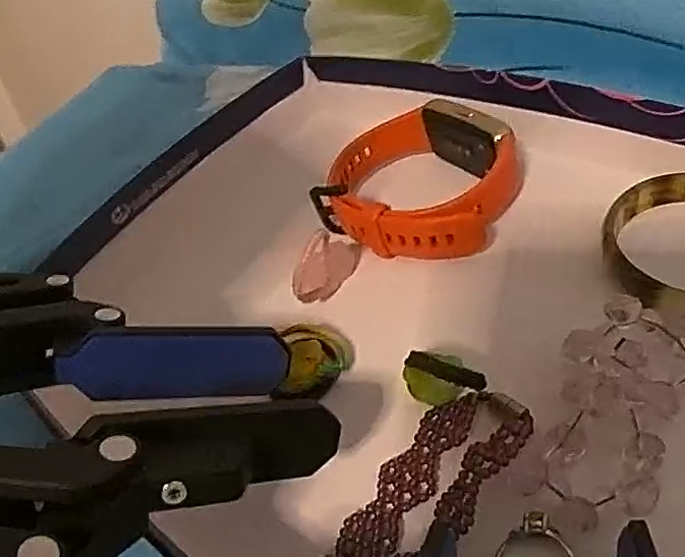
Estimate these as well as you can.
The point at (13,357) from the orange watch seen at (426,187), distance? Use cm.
Somewhere around 14.9 cm.
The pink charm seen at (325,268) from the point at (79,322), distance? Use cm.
Somewhere around 8.4 cm.
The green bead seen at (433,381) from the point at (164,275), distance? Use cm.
Somewhere around 12.9 cm.
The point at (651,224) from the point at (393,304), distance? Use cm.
Somewhere around 8.5 cm.
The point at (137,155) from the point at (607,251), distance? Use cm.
Somewhere around 26.9 cm.
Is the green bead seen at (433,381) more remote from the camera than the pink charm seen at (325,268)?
no
